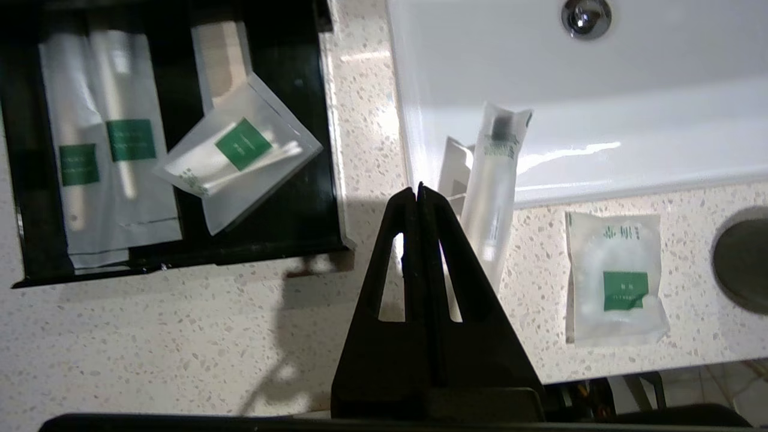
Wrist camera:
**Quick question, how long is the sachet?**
3.5 inches

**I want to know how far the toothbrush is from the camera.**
10.8 inches

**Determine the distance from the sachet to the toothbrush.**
3.9 inches

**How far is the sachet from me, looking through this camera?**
10.4 inches

